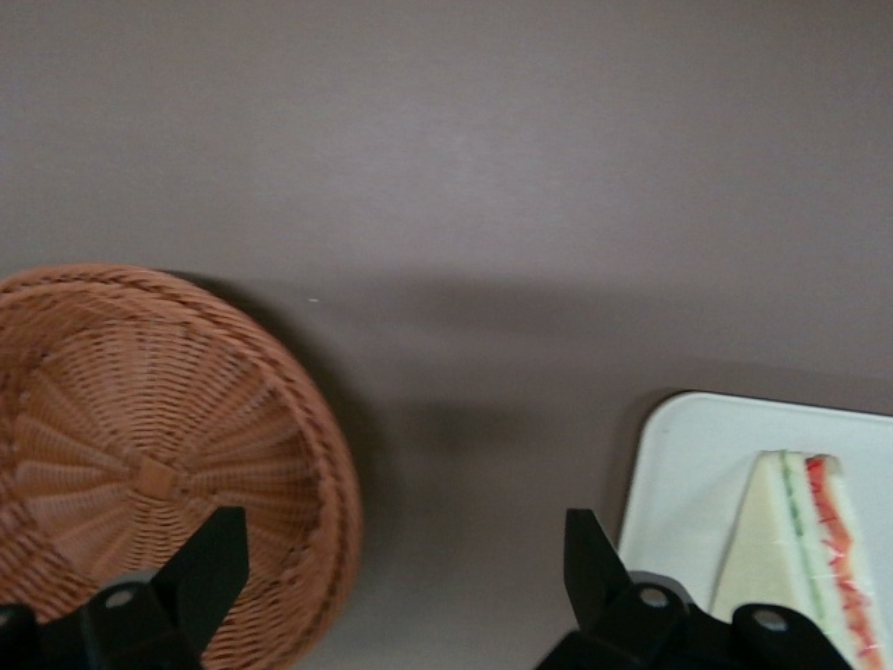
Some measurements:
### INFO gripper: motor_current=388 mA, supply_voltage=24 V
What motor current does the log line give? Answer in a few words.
388 mA

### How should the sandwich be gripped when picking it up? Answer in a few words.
Gently, without squashing it

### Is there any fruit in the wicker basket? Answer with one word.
No

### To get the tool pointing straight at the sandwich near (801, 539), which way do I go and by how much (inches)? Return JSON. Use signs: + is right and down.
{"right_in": 8.8, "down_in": 3.6}

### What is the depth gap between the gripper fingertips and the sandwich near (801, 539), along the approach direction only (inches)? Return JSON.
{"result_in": 5.7}

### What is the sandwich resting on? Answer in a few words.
On a white tray

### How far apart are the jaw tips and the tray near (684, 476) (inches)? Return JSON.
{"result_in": 10.2}

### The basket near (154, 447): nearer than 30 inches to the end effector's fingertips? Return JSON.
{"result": true}

